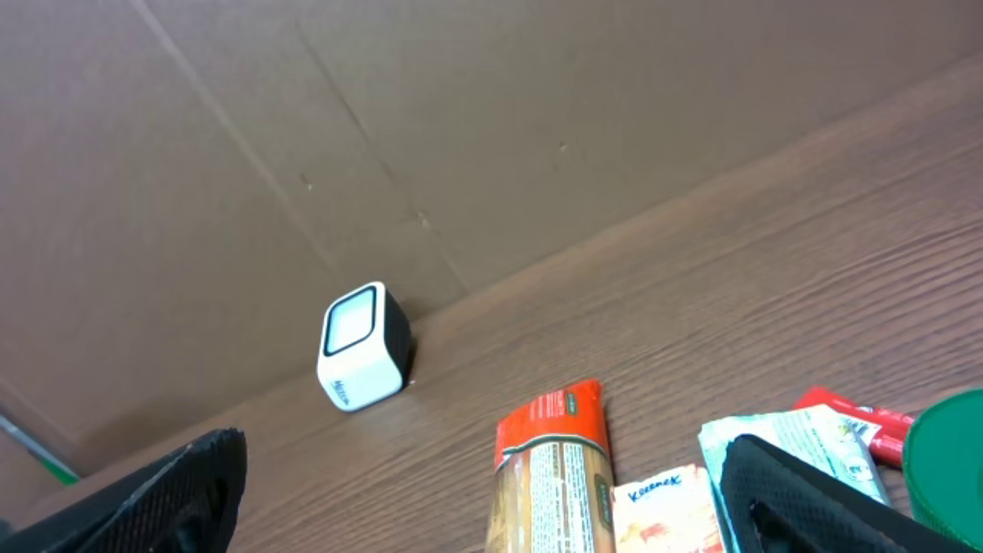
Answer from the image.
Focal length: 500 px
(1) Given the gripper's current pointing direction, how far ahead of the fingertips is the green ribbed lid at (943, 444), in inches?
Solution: 1.8
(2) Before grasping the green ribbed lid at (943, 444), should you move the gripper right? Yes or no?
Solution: yes
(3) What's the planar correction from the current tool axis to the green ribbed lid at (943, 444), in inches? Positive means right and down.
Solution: (5.5, 1.6)
